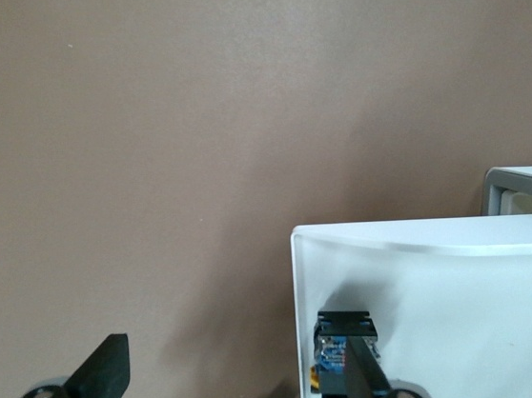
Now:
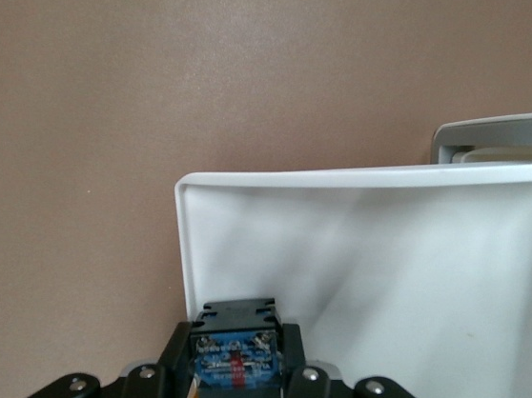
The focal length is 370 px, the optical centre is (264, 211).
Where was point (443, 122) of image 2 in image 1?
[494, 163]
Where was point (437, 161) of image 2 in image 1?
[488, 198]
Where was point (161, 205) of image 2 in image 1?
[257, 229]
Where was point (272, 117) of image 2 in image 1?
[348, 160]
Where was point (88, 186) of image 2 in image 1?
[200, 214]
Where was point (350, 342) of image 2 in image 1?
[416, 346]
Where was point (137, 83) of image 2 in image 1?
[241, 134]
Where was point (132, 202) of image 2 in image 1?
[233, 226]
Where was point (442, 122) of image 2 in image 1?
[493, 163]
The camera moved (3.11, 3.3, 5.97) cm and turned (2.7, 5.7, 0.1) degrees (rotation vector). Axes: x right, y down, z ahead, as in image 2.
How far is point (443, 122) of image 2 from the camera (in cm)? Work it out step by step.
In image 1: (494, 163)
Lens distortion: small
With the camera's turn undone = (494, 163) rotated by (-2.7, -5.7, -0.1) degrees = (445, 182)
Disparity in y = 182 − 122 = 60 px
Pixels from centre = 182 − 211 = -29 px
Depth = (focal length × move down − pixels from centre × move ahead) ÷ disparity = (370 × 3.3 − (-29) × 5.97) ÷ 60 = (1221 − (-173.13)) ÷ 60 = 1394.13 ÷ 60 = 23.2 cm
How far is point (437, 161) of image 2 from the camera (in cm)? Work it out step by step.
In image 1: (488, 198)
Lens distortion: small
With the camera's turn undone = (488, 198) rotated by (-2.7, -5.7, -0.1) degrees = (440, 215)
Disparity in y = 215 − 161 = 54 px
Pixels from centre = 215 − 211 = 4 px
Depth = (focal length × move down − pixels from centre × move ahead) ÷ disparity = (370 × 3.3 − 4 × 5.97) ÷ 54 = (1221 − 23.88) ÷ 54 = 1197.12 ÷ 54 = 22.2 cm
